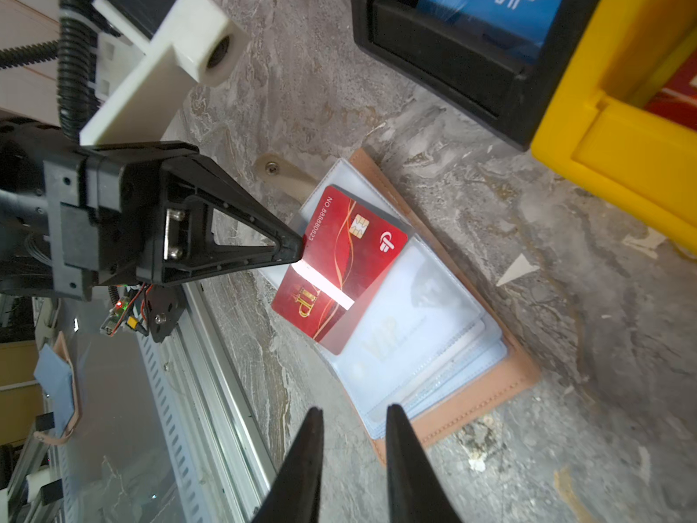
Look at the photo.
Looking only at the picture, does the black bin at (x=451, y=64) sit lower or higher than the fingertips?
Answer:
Higher.
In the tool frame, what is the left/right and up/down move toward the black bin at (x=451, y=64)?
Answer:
1.7 inches right / 4.0 inches up.
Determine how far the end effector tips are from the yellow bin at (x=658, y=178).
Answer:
4.7 inches.
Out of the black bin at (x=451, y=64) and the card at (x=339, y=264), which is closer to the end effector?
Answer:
The card.
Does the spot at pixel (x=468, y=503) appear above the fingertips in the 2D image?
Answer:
No.
